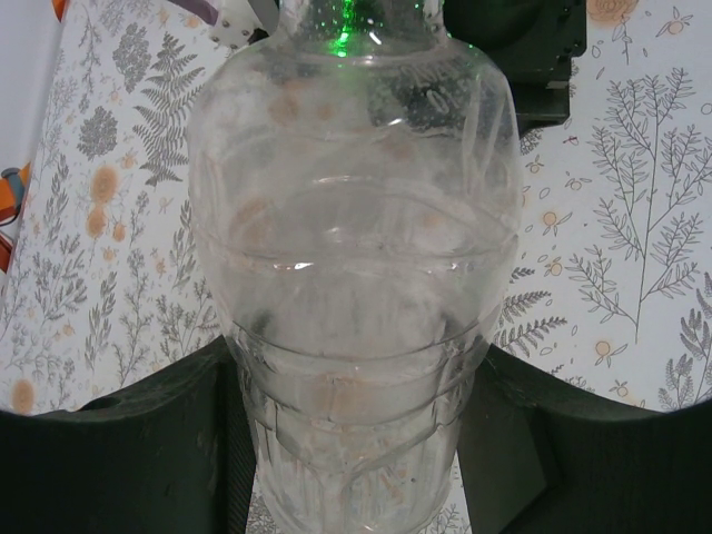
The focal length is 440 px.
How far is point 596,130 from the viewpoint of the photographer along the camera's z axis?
28.1 centimetres

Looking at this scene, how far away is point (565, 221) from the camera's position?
0.285 m

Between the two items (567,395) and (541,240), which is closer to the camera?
(567,395)

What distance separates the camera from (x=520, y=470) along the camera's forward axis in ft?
0.239

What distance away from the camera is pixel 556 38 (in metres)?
0.198

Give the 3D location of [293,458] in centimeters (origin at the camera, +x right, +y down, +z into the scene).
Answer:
(-1.4, 4.7, 10.6)

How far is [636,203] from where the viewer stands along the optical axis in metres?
0.270

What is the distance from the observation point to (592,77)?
0.284 metres

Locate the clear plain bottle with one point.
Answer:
(356, 223)

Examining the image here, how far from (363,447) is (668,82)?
0.299 m

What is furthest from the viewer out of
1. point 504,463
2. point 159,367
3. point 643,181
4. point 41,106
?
point 41,106

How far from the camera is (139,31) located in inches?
17.96

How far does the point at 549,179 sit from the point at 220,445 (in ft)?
0.895

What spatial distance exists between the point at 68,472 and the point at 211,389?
4.4cm

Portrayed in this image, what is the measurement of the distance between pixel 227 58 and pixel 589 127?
1.015 ft

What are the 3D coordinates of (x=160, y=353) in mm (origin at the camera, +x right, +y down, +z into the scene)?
(-184, 82, 417)

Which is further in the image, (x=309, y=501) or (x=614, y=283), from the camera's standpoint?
(x=614, y=283)

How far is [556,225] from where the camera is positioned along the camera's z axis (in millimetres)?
287
